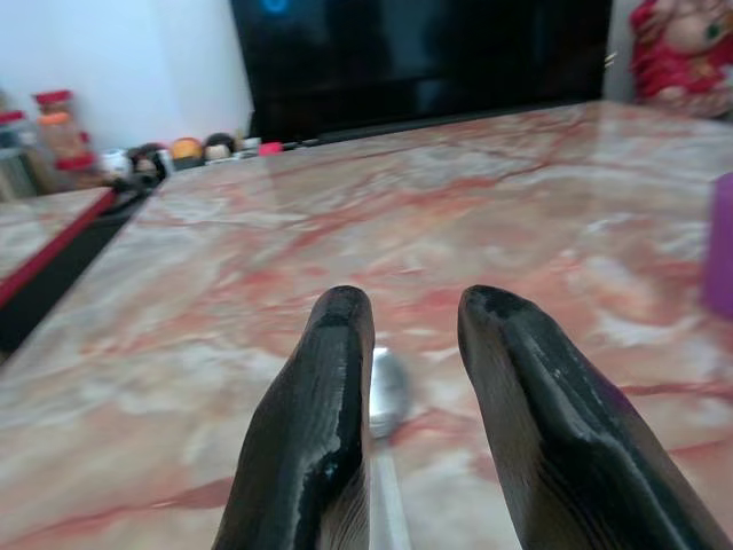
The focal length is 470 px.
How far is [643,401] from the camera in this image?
250 mm

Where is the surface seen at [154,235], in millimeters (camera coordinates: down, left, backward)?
(-43, 269, -584)

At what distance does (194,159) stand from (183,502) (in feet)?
4.314

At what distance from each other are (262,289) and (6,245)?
463 mm

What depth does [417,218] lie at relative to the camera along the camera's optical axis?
20.08 inches

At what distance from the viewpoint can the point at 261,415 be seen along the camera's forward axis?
6.7 centimetres

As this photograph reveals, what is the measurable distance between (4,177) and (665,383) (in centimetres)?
145.5

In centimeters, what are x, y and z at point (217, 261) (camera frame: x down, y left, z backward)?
(-0.8, 15.7, -48.5)

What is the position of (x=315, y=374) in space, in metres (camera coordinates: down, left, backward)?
(0.015, 0.007, -0.067)

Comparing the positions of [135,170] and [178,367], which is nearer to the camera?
[178,367]

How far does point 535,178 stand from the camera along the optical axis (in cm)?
57.2

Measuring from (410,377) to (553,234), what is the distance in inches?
9.00

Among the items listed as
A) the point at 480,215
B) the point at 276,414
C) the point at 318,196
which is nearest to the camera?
the point at 276,414

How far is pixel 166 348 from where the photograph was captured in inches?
14.08

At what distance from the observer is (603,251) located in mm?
394

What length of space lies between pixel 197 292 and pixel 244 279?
44 mm

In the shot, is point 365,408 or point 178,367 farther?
point 178,367

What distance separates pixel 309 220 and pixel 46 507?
37.2cm

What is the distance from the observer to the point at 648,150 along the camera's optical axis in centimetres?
61.7

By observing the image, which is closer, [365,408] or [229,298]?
[365,408]

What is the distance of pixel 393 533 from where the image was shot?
0.206m

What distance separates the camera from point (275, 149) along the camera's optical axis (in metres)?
1.289

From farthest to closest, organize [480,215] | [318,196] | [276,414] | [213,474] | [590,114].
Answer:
[590,114] → [318,196] → [480,215] → [213,474] → [276,414]
